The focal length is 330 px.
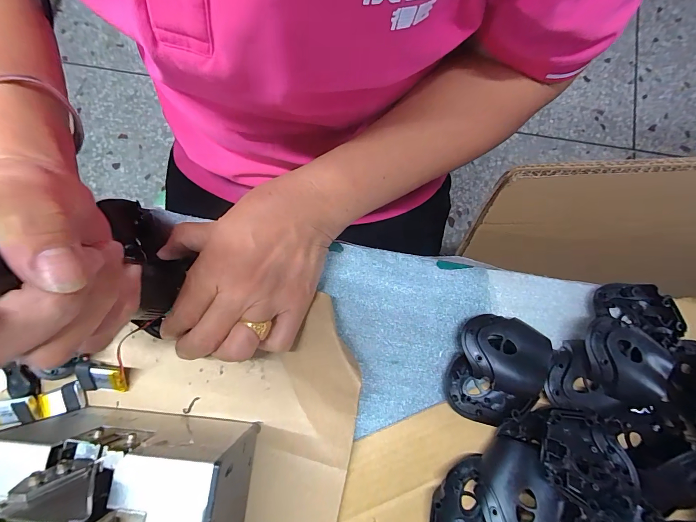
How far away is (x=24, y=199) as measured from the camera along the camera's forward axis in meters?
0.114

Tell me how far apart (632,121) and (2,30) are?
4.751 feet

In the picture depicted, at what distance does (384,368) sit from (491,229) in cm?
86.7

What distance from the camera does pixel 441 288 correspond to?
0.850 ft

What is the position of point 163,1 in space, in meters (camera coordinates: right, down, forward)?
(-0.085, -0.119, 0.150)

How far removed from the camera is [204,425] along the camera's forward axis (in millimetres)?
237

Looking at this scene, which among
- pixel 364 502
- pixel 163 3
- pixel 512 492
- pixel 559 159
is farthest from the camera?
pixel 559 159

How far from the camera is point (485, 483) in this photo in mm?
211

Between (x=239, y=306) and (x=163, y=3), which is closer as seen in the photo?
(x=163, y=3)

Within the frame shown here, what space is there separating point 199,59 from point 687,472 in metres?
0.364

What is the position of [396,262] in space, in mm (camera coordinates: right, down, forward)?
(39, 2, 264)

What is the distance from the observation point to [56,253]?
0.383 ft

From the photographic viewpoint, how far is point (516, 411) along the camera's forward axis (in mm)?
221

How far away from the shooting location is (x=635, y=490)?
0.654 feet

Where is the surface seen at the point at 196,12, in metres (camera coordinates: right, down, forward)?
(-0.071, -0.116, 0.154)

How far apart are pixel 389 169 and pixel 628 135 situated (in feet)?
4.069

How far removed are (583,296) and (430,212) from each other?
0.863 feet

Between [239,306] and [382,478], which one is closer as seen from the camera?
[239,306]

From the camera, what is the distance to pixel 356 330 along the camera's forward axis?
0.831 feet

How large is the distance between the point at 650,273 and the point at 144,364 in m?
1.276

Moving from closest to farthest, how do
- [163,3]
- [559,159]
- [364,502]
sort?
1. [163,3]
2. [364,502]
3. [559,159]

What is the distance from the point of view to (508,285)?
0.257m

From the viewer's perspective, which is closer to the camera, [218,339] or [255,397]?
[218,339]
